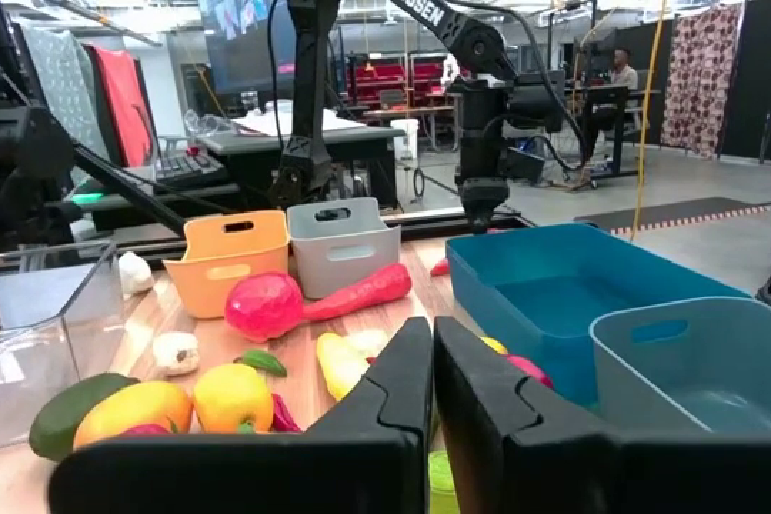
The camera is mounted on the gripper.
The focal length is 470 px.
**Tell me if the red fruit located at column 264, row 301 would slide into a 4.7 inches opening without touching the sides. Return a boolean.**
true

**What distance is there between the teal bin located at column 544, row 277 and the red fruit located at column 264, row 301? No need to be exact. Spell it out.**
fourteen inches

